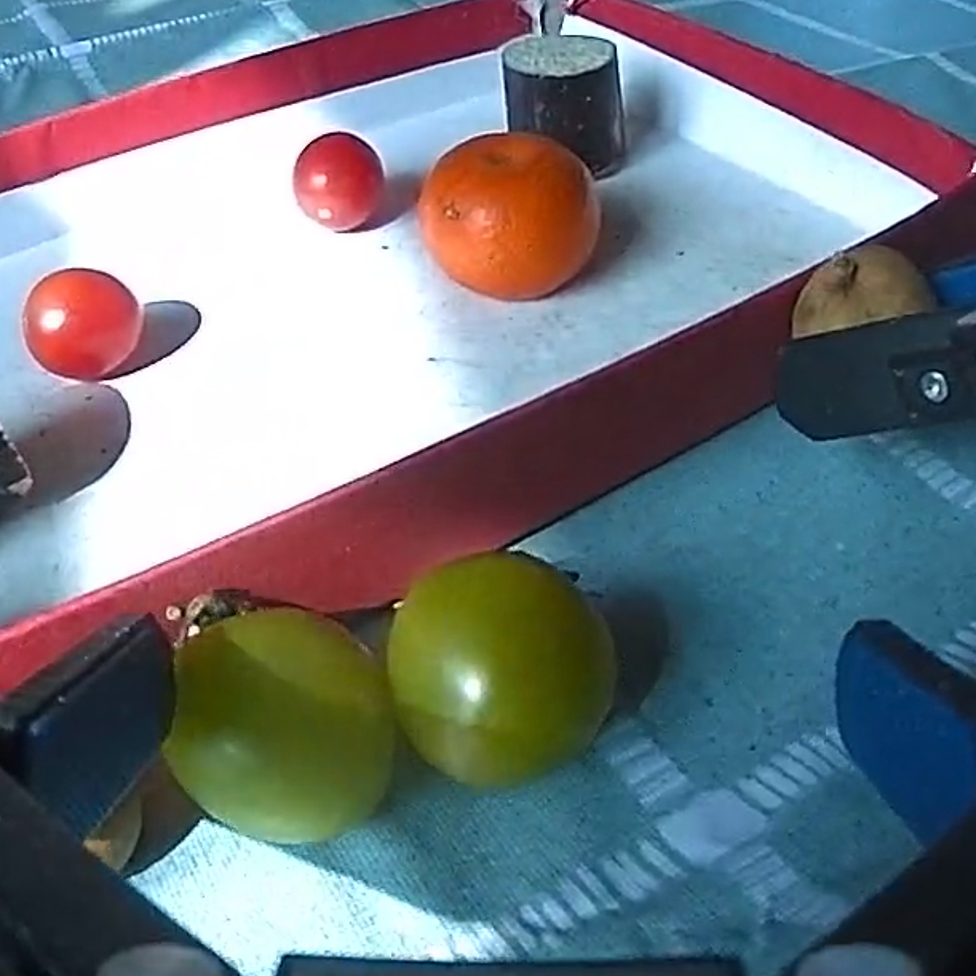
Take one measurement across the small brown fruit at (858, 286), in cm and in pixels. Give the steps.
Actual span ≈ 2.4 cm
Endpoints: (797, 299), (924, 273)
Span in the image = √((924 - 797)² + (299 - 273)²) = 130 px
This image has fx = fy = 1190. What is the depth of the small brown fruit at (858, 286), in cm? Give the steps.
Distance = focal length · actual span / span in the image = 1190 · 2.4 / 130 = 22.0 cm
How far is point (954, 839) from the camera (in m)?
0.074
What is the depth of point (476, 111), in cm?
38.5
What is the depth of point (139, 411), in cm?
25.1
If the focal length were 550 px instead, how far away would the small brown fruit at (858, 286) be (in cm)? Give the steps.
Distance = focal length · actual span / span in the image = 550 · 2.4 / 130 = 10.2 cm
